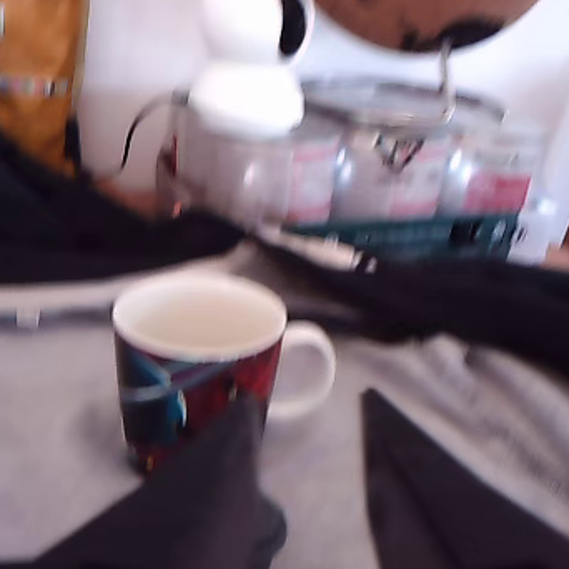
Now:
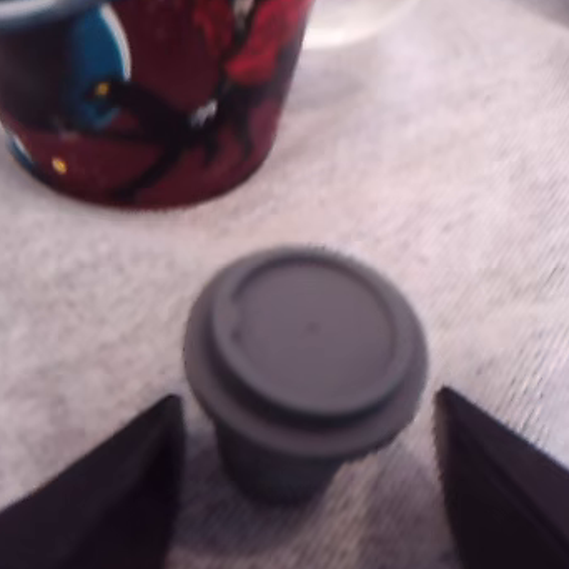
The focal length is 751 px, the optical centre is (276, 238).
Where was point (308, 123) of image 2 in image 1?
[273, 451]
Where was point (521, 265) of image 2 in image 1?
hidden
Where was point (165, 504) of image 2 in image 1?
on the gripper
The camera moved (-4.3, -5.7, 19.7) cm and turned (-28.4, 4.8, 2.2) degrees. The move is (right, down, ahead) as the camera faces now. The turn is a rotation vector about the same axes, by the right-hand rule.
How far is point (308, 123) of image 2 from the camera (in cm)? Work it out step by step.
In image 1: (273, 451)
Lens distortion: small
Corrected for the turn = (273, 451) rotated by (28.4, -4.8, -2.2) degrees = (210, 72)
Parallax in x = 210 - 308 = -98 px
Pixels from centre = 210 - 276 = -66 px
Depth = (focal length * move right - pixels from centre * move ahead) / parallax = (751 * (-4.3) - (-66) * 19.7) / (-98) = (-3229.3 - (-1300.2)) / (-98) = -1929.1 / (-98) = 19.7 cm
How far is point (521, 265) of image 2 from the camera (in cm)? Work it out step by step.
In image 1: hidden, so can't triangulate
Depth by eye ≈ 17.2 cm
